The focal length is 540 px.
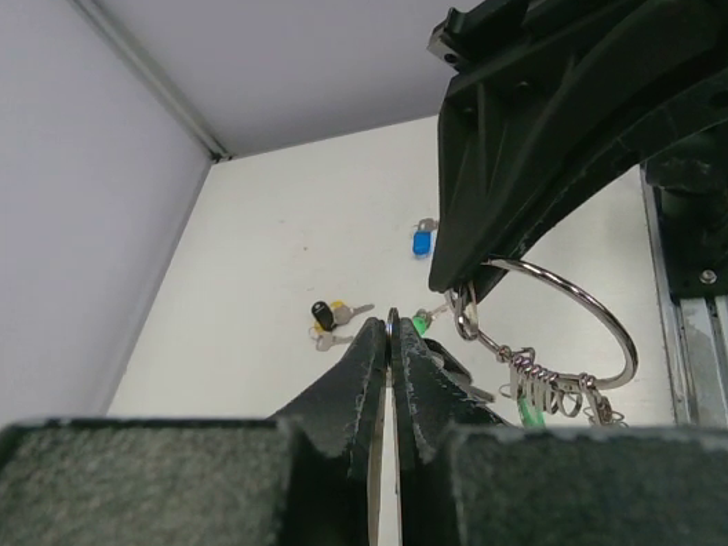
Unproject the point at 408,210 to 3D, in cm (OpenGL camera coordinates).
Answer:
(6.1, 8.5, -73.1)

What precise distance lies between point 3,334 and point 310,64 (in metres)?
0.564

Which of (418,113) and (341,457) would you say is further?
(418,113)

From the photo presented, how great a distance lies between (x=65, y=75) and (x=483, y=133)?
79.3cm

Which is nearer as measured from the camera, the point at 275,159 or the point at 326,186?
the point at 326,186

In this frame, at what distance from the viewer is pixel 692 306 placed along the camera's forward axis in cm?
50.5

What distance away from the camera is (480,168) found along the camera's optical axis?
19.6 centimetres

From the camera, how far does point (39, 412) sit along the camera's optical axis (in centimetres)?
71.2

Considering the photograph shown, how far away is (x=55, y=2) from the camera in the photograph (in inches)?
30.87

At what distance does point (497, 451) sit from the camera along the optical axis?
0.033 metres

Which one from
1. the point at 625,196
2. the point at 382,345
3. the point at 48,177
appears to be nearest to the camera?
the point at 382,345

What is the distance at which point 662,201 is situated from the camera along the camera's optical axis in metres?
0.532

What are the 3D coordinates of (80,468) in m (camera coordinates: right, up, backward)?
(-0.017, -0.012, -0.034)

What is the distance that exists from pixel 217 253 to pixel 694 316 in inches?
25.79

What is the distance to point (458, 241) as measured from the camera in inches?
7.95

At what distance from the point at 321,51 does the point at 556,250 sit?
47.5 centimetres

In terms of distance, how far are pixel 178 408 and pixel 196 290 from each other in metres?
0.190

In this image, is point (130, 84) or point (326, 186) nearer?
point (326, 186)

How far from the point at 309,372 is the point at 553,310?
0.292 m

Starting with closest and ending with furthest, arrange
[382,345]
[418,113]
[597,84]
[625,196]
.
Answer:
[382,345], [597,84], [625,196], [418,113]

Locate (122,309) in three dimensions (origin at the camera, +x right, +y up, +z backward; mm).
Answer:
(-367, -55, -840)

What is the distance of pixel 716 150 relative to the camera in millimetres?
436

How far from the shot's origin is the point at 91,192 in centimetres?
81.0
